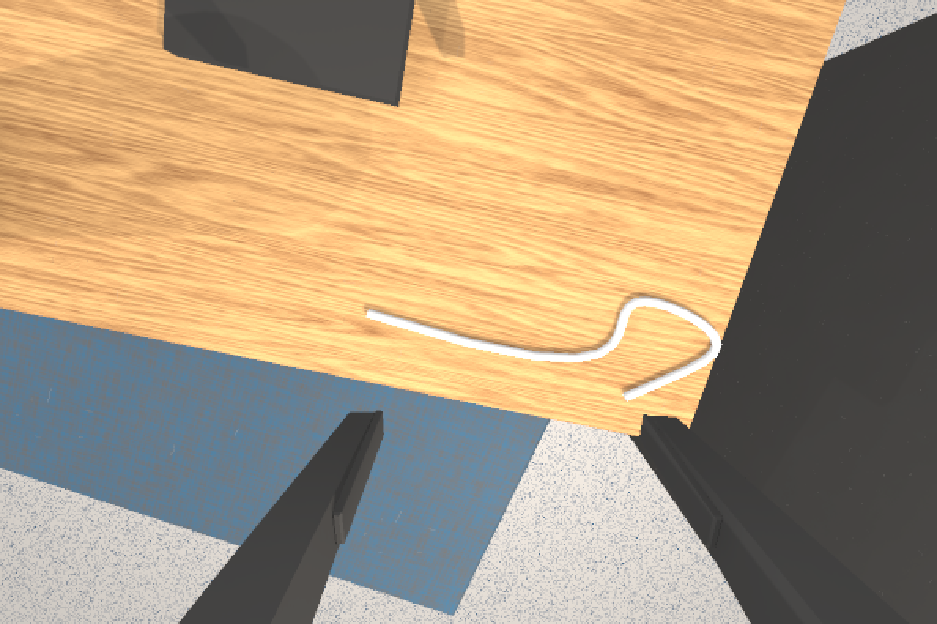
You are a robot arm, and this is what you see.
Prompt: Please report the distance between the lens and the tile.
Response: The tile has a depth from the camera of 18.5 centimeters.

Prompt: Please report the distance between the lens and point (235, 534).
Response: Point (235, 534) has a depth from the camera of 26.0 centimeters.

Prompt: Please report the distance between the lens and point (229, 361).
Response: Point (229, 361) has a depth from the camera of 23.4 centimeters.

